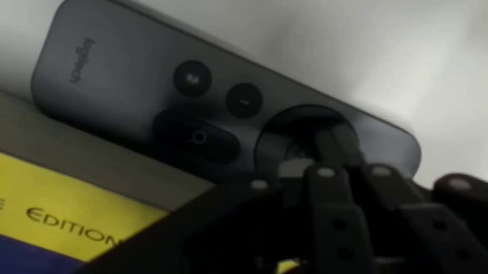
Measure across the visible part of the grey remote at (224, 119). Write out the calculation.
Physical span ≈ 4.5 cm
Edge pixels: (201, 176), (248, 61)
Span in pixels = sqrt((248 - 201)^2 + (176 - 61)^2) = 124 px
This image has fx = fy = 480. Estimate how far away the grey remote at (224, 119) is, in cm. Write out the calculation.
Depth = focal length * physical span / span in pixels = 480 * 4.5 / 124 = 17.4 cm
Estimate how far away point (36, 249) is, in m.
0.137
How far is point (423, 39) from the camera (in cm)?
17.3
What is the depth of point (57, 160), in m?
0.138
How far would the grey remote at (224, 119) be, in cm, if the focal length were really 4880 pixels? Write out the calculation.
Depth = focal length * physical span / span in pixels = 4880 * 4.5 / 124 = 177.1 cm
